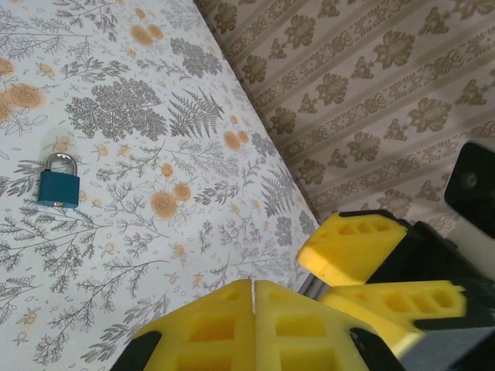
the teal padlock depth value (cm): 31.3
